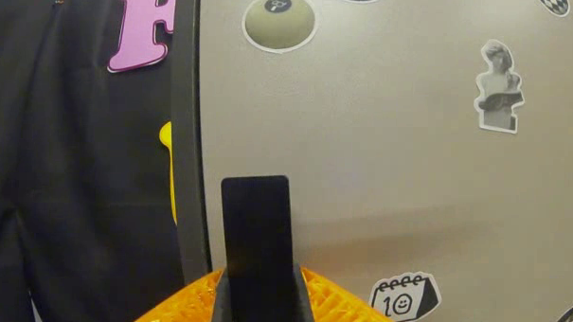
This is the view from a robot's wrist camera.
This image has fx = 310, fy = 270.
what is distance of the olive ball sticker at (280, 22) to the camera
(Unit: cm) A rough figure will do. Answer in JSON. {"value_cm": 16}
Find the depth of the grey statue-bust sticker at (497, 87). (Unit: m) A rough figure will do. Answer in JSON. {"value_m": 0.15}
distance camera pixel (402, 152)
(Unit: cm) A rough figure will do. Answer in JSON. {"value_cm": 15}
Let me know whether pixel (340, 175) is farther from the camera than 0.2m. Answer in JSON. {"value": false}
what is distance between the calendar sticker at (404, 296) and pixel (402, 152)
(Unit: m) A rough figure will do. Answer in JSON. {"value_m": 0.09}
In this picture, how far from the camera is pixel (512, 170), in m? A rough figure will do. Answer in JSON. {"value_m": 0.14}
